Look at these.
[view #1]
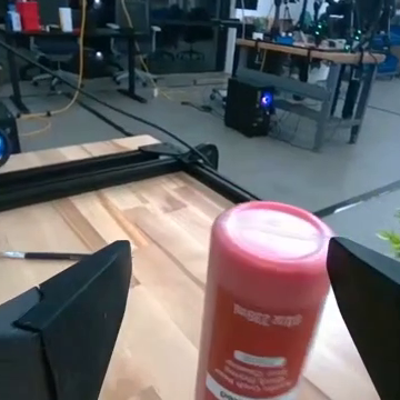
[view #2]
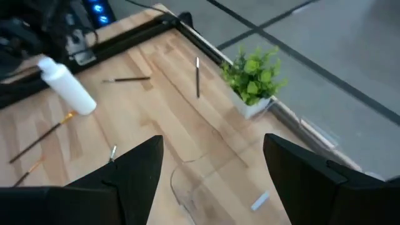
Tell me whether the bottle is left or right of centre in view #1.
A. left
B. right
B
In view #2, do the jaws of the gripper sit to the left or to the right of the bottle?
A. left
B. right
B
